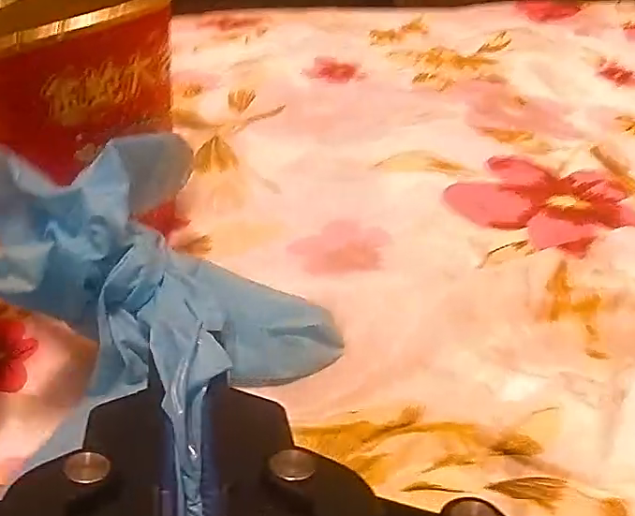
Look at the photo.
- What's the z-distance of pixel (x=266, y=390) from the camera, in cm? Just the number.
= 14.3
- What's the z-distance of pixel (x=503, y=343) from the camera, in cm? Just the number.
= 15.0
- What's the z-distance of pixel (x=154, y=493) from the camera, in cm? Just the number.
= 7.7
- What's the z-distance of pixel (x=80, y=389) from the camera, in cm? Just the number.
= 14.4
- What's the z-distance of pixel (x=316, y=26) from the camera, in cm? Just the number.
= 34.2
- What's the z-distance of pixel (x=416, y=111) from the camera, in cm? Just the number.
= 25.1
